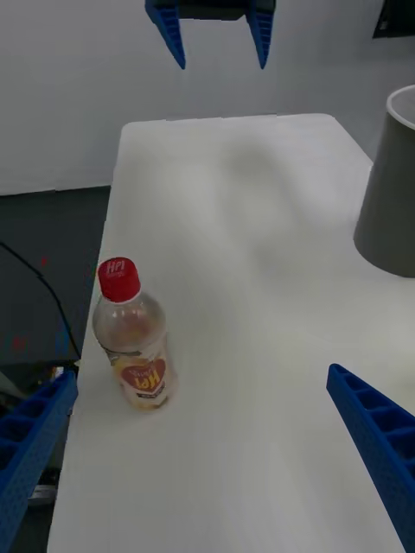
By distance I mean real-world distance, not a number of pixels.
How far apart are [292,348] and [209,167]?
492 millimetres

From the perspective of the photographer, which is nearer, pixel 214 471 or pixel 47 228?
pixel 214 471

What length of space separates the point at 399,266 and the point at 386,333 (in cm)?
12.5

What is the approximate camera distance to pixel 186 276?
1.803 feet

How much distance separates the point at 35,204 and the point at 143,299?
196.2 centimetres

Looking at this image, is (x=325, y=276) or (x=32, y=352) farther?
(x=32, y=352)

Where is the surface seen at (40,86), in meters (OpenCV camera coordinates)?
(-0.785, -0.923, 1.609)

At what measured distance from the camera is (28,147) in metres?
1.811

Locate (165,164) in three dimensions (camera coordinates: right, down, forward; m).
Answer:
(-0.089, -0.266, 0.788)

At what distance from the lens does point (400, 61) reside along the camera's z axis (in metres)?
1.750

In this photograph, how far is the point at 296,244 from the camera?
60.1cm

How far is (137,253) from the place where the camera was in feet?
1.914

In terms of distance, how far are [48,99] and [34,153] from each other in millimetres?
316

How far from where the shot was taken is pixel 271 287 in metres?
0.534

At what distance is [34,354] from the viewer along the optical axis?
1321 millimetres

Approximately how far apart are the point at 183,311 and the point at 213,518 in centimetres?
25.8

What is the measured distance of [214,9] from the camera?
45.1 cm

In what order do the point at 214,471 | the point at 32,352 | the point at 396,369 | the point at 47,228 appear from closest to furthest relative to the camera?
1. the point at 214,471
2. the point at 396,369
3. the point at 32,352
4. the point at 47,228

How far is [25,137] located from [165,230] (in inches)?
62.34

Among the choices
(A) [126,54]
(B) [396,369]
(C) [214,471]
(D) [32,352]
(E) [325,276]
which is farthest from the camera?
(A) [126,54]

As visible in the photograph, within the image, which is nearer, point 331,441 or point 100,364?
point 331,441

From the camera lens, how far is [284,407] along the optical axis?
405 millimetres

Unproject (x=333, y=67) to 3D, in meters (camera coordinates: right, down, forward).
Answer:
(0.666, -1.092, 1.732)
